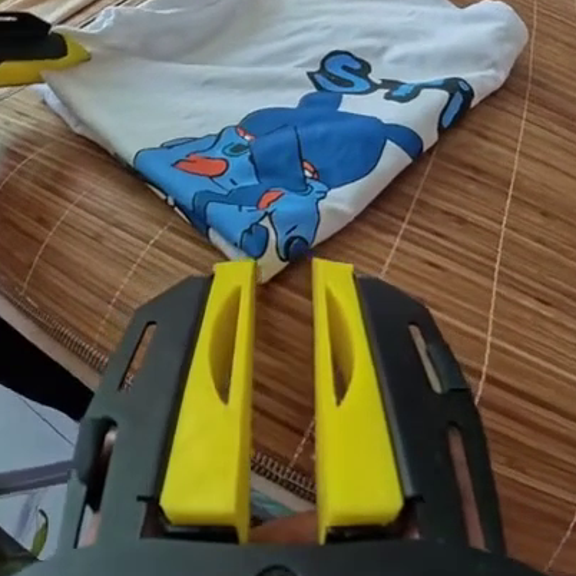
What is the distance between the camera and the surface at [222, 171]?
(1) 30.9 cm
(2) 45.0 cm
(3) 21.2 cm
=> 1
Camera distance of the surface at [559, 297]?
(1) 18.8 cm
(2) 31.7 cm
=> 2
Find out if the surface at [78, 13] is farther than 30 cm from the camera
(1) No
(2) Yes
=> 2
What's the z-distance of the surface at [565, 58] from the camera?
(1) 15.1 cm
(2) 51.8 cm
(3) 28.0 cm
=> 2
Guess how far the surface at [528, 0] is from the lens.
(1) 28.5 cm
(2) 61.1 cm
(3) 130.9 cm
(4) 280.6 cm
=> 2
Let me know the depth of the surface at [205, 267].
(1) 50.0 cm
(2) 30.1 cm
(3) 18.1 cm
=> 2
